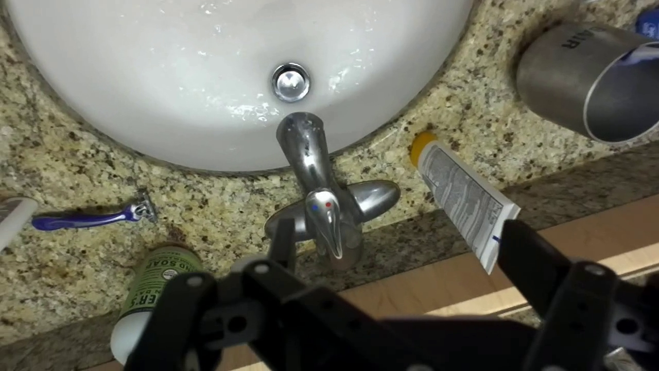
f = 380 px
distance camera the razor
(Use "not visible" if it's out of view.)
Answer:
37.9 centimetres
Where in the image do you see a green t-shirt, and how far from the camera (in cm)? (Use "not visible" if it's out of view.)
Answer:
not visible
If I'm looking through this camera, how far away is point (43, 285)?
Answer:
43.8 centimetres
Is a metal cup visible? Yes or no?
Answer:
Yes
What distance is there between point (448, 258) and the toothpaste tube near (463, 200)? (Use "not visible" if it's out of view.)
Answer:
10.1 centimetres
